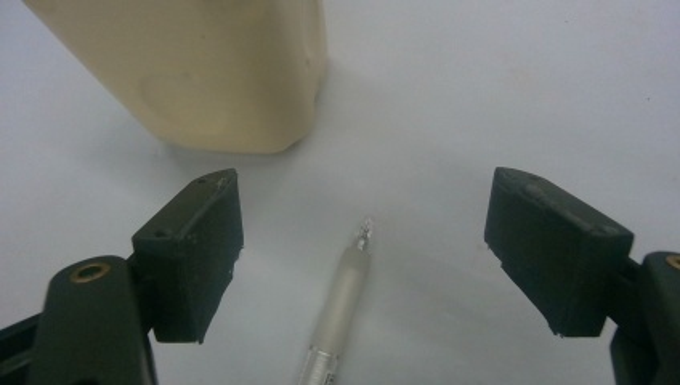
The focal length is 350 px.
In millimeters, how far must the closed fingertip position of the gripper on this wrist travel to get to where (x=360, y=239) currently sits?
37

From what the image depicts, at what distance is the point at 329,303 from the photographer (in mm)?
136

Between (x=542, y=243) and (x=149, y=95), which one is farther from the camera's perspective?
(x=149, y=95)

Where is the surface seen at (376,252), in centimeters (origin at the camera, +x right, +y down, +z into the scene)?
(1.5, 2.5, 14.5)

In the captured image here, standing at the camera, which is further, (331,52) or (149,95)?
(331,52)

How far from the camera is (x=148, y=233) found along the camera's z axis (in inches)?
2.67

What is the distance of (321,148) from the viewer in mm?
170

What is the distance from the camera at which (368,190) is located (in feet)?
0.517

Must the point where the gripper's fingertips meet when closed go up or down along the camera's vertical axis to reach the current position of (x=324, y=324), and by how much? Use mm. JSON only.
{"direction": "down", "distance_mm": 44}

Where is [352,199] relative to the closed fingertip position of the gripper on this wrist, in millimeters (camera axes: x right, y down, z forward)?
(-3, -3, 44)

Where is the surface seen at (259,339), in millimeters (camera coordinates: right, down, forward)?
(-31, 57, 134)

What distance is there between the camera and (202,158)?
174 millimetres

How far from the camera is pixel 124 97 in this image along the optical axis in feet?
0.438

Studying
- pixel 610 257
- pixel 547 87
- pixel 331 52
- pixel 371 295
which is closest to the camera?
pixel 610 257

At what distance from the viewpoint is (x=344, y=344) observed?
5.12 inches

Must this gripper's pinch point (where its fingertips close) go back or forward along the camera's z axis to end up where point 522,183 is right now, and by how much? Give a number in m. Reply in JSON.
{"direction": "back", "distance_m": 0.024}

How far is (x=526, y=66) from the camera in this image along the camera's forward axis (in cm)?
18.2

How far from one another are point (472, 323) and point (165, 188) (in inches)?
5.81

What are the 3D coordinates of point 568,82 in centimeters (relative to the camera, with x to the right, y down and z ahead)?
(11.6, -5.5, 17.5)

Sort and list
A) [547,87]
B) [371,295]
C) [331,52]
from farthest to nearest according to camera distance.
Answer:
[331,52]
[547,87]
[371,295]

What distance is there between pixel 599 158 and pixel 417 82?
0.298 ft

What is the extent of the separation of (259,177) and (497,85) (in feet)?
0.423

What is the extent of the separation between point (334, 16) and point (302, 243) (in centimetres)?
14.4

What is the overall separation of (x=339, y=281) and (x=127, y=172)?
121 mm

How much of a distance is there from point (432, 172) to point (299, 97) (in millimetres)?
68

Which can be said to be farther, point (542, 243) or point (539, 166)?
point (539, 166)

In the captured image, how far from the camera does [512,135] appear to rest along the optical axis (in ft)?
0.538
